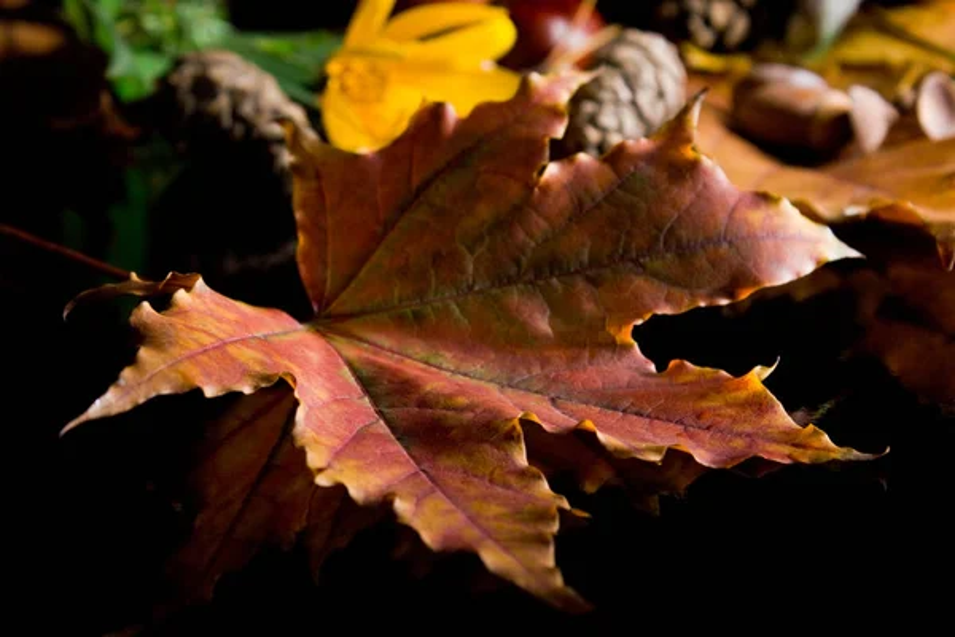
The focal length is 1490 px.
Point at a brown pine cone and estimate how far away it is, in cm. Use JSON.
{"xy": [226, 109], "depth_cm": 31.8}
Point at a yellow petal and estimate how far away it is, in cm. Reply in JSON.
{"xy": [457, 85], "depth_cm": 32.2}
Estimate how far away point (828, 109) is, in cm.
32.4
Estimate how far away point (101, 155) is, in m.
0.35
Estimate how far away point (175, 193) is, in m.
0.34
